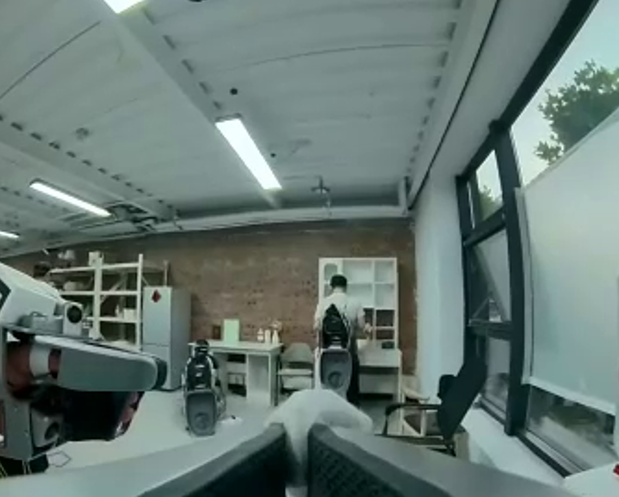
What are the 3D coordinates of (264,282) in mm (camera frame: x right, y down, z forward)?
(-666, 497, 4031)

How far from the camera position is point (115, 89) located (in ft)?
5.990

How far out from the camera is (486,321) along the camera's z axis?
2112 mm

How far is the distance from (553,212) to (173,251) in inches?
186.90

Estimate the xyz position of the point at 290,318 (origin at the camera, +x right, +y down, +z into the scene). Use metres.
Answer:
(-0.275, 0.984, 3.861)

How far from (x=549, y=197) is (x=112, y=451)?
146.89 inches

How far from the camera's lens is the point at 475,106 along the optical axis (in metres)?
1.803

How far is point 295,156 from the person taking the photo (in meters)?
3.096

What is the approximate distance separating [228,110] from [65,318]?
248.6 cm

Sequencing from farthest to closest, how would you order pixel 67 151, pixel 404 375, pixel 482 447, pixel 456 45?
pixel 404 375 → pixel 67 151 → pixel 456 45 → pixel 482 447

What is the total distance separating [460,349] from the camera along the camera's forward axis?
247.5 cm

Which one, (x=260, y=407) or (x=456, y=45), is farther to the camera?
(x=260, y=407)

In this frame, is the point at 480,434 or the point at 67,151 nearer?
the point at 480,434

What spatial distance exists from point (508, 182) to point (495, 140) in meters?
0.353

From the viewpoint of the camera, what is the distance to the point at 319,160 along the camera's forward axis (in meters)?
3.162

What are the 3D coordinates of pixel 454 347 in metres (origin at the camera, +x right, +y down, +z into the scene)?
(1.458, 0.952, 2.490)

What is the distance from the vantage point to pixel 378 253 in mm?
3835

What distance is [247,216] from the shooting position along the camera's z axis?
13.070 feet

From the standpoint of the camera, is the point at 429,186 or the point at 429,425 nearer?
the point at 429,425

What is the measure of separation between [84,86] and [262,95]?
1422mm

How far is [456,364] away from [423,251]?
139.6 centimetres

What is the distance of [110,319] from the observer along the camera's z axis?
3.711 m

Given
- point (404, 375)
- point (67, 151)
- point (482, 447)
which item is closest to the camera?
point (482, 447)
